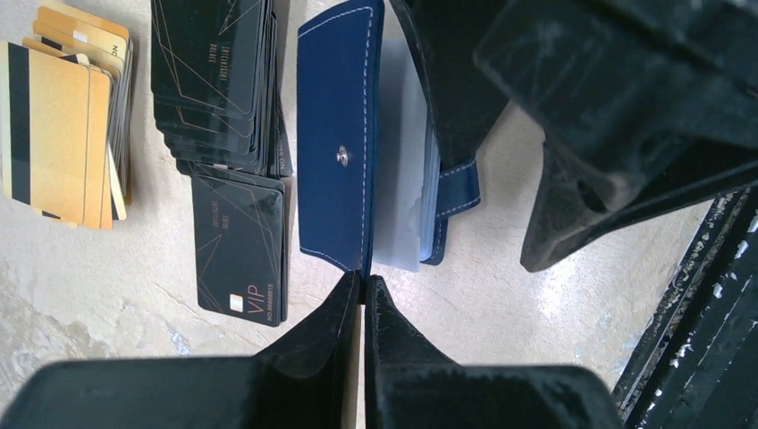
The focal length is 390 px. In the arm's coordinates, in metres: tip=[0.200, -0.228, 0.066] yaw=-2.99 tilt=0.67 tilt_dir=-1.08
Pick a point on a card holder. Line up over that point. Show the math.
Card holder: at (341, 36)
Spot straight below the gripper: (381, 259)
Gap right in the picture ~ -0.008 m
Gap up in the picture ~ 0.087 m
Picture right, in the arm's axes = (cos(yaw), sin(yaw)) = (cos(-2.99), sin(-2.99)) = (-0.989, -0.151)
Picture up, in the arm's axes = (-sin(yaw), cos(yaw)) = (0.151, -0.989)
Move = gap right * picture right + gap up * picture up = -0.008 * (-0.989, -0.151) + 0.087 * (0.151, -0.989) = (0.021, -0.085) m
Goal = tip + move = (0.200, -0.228) + (0.021, -0.085) = (0.221, -0.313) m
Length of the move = sqrt(0.021**2 + (-0.085)**2) = 0.088 m
Lined up already (within 0.02 m)? 0.088 >= 0.02, so no
